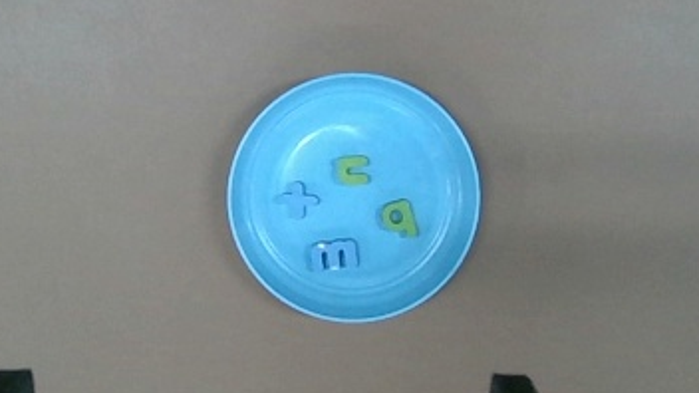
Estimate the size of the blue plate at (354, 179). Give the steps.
Real size ≈ 19.9 cm
Edge pixels: (229, 197), (479, 197)
Size in the image = 479 - 229 = 250 px
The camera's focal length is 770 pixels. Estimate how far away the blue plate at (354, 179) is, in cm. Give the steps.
Depth = focal length · real size / size in the image = 770 · 19.9 / 250 = 61.3 cm
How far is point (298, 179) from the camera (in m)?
0.63
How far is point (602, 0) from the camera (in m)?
0.62
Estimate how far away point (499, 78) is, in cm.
62.8
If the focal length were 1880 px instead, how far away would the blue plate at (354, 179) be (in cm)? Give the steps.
Depth = focal length · real size / size in the image = 1880 · 19.9 / 250 = 149.6 cm
